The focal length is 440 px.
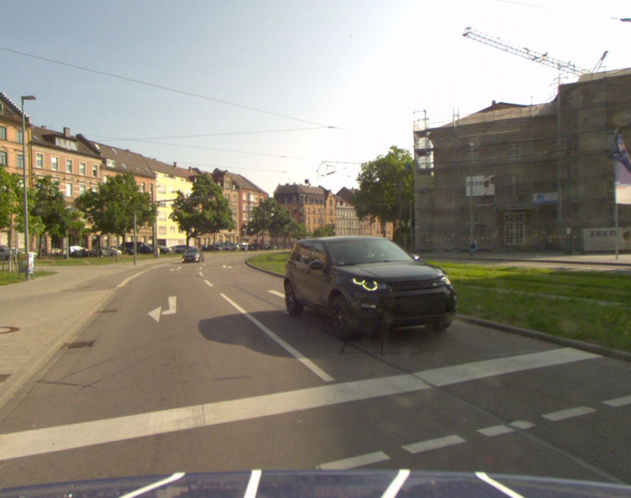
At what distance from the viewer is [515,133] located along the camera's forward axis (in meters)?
44.8

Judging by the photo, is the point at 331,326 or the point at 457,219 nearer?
the point at 331,326

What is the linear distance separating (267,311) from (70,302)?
6.24 meters

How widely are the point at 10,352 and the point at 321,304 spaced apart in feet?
17.0

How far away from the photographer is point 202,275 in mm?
23624

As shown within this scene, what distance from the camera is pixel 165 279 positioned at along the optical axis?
69.9ft

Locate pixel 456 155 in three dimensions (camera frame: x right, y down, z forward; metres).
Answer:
(13.70, -9.36, 46.30)

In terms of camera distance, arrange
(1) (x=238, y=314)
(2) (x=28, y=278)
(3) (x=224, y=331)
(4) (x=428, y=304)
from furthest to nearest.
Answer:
1. (2) (x=28, y=278)
2. (1) (x=238, y=314)
3. (3) (x=224, y=331)
4. (4) (x=428, y=304)

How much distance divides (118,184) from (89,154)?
22.1 metres

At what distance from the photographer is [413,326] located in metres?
6.56

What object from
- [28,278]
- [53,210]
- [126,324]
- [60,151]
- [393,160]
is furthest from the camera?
[393,160]

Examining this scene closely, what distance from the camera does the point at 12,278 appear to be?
19.8 m

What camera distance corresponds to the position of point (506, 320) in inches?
340

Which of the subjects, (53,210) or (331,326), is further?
(53,210)

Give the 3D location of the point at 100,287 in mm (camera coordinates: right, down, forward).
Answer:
(-9763, 1714, 18484)

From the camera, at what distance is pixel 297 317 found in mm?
9361

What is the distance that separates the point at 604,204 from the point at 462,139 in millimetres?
13248

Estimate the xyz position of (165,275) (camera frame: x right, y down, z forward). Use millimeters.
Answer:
(-8750, 1529, 24188)

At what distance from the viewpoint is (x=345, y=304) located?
6.61m

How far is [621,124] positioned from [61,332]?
46444 mm

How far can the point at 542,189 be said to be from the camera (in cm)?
4426

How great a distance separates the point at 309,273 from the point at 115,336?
3967mm

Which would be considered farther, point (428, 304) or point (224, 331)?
point (224, 331)
